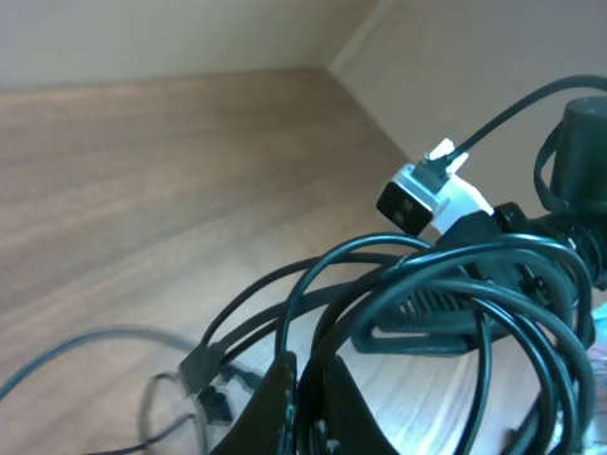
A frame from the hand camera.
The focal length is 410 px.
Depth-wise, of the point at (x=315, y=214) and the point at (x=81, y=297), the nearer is the point at (x=81, y=297).
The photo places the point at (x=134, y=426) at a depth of three hundred thirty-five millimetres.
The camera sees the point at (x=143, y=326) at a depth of three hundred eighty-six millimetres.
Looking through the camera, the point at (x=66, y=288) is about three hundred sixty-seven millimetres away.
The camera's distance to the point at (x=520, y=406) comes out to six hundred forty-six millimetres.
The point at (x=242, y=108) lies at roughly six hundred eighty millimetres from the camera.
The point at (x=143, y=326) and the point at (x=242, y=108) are four hundred sixteen millimetres apart.
